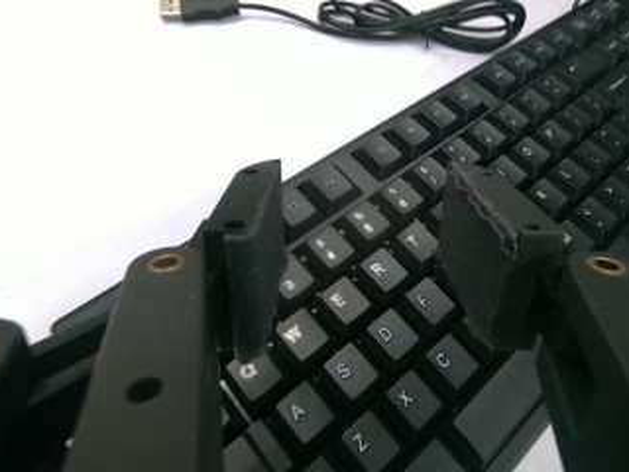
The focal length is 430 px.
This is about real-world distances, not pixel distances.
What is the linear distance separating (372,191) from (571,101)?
0.406ft

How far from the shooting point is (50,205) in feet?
0.603

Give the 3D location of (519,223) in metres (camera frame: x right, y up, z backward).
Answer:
(0.039, 0.002, -0.079)

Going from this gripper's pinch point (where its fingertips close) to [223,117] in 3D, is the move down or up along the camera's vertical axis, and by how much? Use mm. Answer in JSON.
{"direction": "up", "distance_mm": 55}

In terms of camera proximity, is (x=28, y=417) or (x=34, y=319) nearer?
(x=28, y=417)

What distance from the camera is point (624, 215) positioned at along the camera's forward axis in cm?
17.5

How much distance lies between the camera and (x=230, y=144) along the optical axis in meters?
0.207

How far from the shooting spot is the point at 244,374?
132mm

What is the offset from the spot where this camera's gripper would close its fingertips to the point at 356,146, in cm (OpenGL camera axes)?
(0.9, 3.4, -7.8)

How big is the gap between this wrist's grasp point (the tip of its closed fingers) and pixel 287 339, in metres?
0.052

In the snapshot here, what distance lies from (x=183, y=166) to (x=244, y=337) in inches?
5.18

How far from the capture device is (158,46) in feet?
0.795

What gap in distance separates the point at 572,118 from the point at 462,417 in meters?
0.153

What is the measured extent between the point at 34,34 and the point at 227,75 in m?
0.110

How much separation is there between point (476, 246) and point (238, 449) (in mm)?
87

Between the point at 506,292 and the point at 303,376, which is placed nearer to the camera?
the point at 506,292

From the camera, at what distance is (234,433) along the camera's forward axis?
0.128 m

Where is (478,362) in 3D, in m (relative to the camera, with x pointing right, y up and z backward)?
(0.056, -0.043, -0.142)

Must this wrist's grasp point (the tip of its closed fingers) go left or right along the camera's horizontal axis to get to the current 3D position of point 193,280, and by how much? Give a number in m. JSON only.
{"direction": "left", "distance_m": 0.031}

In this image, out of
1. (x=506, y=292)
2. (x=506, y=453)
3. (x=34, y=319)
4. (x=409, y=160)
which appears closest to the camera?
(x=506, y=292)

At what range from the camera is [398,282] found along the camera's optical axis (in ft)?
0.494

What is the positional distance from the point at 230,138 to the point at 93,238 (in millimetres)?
76

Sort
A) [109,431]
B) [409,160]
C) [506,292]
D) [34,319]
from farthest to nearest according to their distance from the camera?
1. [409,160]
2. [34,319]
3. [506,292]
4. [109,431]

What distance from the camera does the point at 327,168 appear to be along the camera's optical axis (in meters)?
0.175

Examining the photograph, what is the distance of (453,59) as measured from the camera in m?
0.253

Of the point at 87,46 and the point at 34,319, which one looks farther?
the point at 87,46

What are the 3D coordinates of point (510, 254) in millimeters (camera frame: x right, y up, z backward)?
(37, -4, -79)
